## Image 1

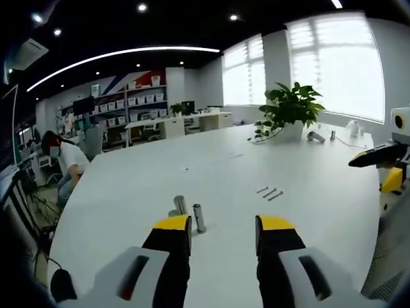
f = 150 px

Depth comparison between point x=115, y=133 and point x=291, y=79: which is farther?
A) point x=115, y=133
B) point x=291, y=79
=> A
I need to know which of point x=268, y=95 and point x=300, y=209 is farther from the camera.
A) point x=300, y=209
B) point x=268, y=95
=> B
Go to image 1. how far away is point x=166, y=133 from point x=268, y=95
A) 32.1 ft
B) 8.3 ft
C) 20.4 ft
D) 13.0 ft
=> B
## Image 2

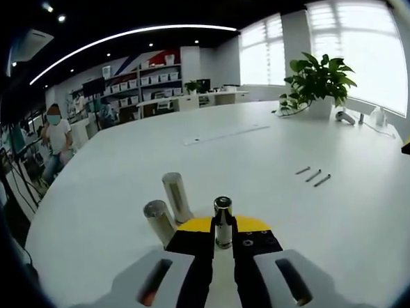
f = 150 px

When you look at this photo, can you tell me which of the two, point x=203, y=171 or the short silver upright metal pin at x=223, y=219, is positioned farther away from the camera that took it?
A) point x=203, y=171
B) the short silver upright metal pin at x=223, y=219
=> A
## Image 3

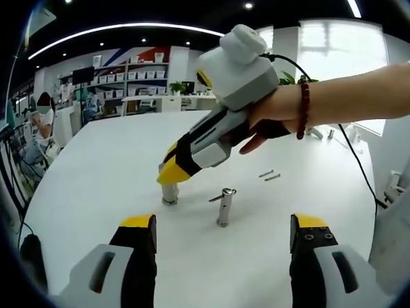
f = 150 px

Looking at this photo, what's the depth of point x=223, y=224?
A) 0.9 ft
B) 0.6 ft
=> B
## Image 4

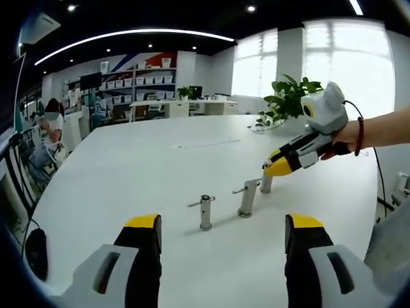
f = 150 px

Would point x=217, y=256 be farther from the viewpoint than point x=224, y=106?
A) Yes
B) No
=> B
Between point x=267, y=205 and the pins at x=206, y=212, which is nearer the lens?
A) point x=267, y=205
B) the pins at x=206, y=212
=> B
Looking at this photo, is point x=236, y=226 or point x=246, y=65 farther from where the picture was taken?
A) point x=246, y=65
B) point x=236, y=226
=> A
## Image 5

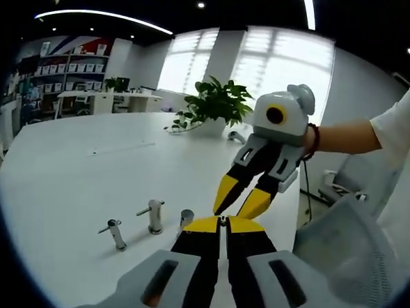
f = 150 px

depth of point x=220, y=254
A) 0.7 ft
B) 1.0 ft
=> A
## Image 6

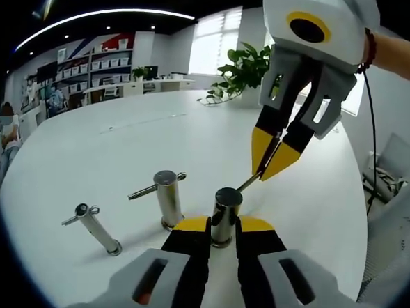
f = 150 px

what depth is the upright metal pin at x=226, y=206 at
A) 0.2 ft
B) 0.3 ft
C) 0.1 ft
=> B
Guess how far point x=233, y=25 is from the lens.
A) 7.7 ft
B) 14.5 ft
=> A
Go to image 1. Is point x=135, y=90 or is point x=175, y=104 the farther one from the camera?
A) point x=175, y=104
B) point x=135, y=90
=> B
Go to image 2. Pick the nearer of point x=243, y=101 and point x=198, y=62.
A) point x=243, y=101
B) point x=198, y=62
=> A
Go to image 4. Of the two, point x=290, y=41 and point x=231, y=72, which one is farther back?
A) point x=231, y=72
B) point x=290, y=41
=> A
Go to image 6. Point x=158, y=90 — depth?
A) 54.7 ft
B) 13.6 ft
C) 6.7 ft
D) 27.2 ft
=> B
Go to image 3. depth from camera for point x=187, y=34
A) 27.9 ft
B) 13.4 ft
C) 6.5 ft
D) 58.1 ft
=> B
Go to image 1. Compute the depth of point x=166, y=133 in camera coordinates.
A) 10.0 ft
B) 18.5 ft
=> A
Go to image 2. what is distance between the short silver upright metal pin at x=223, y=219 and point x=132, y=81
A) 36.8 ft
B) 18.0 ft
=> B
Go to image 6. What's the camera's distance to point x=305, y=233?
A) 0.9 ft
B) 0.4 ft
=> B
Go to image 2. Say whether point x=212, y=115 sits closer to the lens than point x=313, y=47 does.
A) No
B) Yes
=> B
